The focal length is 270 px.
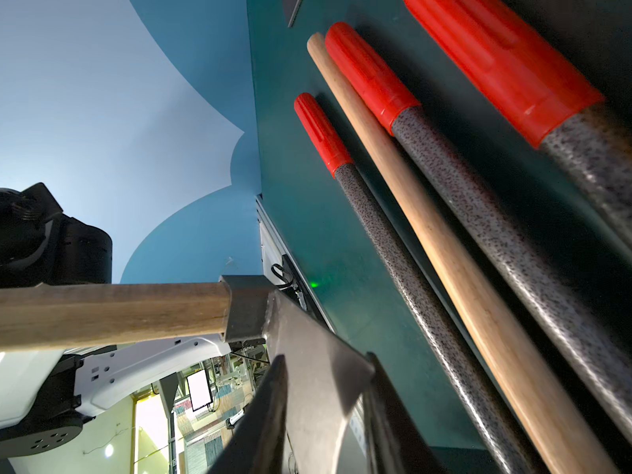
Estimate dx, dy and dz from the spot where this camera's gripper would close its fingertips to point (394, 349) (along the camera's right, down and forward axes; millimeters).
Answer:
(78, 57, 173)

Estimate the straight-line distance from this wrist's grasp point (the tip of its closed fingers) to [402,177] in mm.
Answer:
112

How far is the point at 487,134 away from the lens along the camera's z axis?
0.13 metres

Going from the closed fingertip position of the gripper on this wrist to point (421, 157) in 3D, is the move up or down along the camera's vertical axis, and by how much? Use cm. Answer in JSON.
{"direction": "up", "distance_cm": 8.9}

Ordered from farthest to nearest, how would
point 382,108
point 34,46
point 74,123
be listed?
point 74,123, point 34,46, point 382,108

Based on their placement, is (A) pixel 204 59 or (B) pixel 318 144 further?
(A) pixel 204 59

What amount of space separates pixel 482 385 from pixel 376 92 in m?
0.17

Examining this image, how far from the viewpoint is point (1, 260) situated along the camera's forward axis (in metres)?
0.19

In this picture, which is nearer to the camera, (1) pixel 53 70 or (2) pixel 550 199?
(2) pixel 550 199

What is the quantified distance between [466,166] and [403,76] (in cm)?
7.8

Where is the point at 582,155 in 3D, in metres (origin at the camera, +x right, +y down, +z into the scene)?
(0.095, -0.027, 0.093)

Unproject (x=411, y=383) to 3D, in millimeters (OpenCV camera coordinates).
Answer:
(92, 130, 256)

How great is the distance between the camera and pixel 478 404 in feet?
0.51

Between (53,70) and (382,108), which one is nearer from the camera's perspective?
(382,108)

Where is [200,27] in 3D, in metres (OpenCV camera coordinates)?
(-0.209, -0.353, 0.472)

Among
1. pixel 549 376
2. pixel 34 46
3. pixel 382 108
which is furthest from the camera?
pixel 34 46

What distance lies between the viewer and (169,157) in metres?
0.60

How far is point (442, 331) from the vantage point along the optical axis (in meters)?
0.17

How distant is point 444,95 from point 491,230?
0.08m

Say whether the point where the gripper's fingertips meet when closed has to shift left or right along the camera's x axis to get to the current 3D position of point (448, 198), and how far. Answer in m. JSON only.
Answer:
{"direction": "right", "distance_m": 0.067}

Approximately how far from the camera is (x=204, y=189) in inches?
26.53

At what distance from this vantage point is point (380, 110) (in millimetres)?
159

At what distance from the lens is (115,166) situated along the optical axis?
0.57 m

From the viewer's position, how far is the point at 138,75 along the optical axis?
48.3 centimetres

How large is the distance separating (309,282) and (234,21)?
46.5 centimetres

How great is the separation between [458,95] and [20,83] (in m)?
0.66

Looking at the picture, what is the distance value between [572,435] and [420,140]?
13.9 cm
